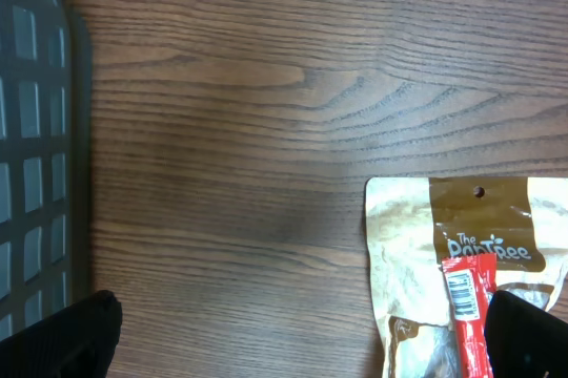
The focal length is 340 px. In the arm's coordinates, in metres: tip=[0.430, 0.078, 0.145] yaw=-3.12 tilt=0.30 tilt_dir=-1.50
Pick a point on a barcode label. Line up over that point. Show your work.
Barcode label: at (467, 297)
Going straight down, the gripper lands at: (298, 203)
Gap right in the picture ≈ 0.111 m
Gap up in the picture ≈ -0.055 m
Picture right, in the arm's axes = (cos(yaw), sin(yaw)) = (cos(-3.12), sin(-3.12)) = (-1.000, -0.022)
Picture up, in the arm's axes = (-sin(yaw), cos(yaw)) = (0.022, -1.000)
Move = gap right × picture right + gap up × picture up = 0.111 × (-1.000, -0.022) + (-0.055) × (0.022, -1.000) = (-0.112, 0.053) m
Target = tip + move = (0.430, 0.078) + (-0.112, 0.053) = (0.318, 0.131) m
Length of the move = √((-0.112)² + 0.053²) = 0.124 m
Lined up already (within 0.02 m)? 0.124 ≥ 0.02, so no
